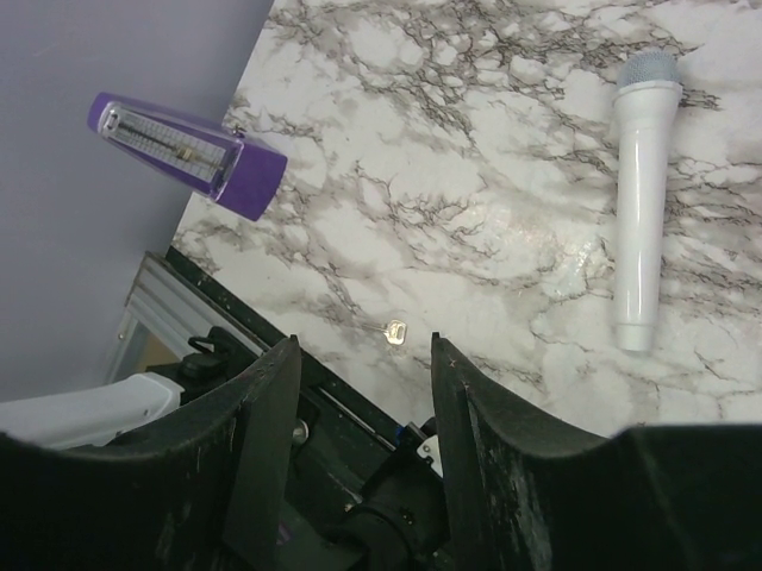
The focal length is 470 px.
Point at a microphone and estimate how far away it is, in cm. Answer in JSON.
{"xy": [649, 86], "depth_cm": 34.8}
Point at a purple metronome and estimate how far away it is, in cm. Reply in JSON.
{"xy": [220, 163], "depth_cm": 53.4}
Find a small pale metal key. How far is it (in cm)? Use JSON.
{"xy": [395, 330], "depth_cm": 48.7}
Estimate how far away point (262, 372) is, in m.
0.113
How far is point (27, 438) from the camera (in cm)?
29.9
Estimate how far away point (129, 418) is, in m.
0.375
